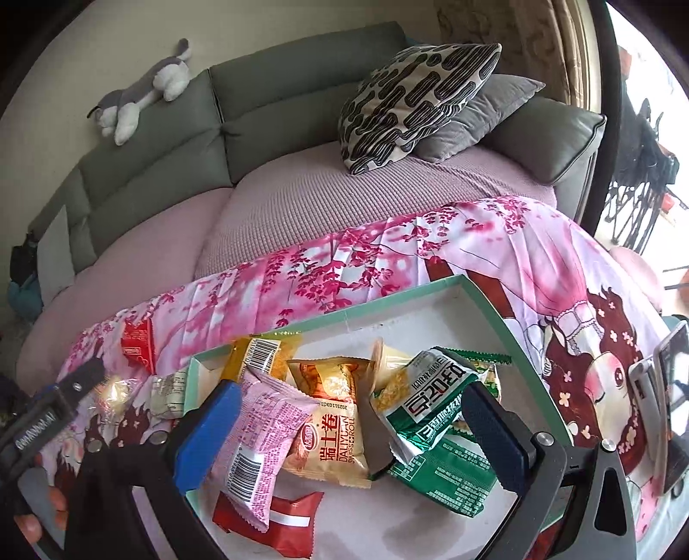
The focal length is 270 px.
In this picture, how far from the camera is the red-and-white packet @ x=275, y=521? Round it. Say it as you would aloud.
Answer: Thirteen centimetres.
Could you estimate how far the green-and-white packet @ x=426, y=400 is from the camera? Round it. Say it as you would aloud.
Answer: Fourteen centimetres.
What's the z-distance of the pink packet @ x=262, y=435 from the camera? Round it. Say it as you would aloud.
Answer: Fourteen centimetres.
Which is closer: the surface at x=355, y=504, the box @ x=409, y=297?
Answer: The surface at x=355, y=504.
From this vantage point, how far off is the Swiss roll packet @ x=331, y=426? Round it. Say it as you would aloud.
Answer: Sixteen centimetres.
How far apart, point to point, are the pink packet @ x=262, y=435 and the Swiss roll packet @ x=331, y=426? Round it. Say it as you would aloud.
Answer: Five centimetres.
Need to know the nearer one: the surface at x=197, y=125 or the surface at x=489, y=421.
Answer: The surface at x=489, y=421.
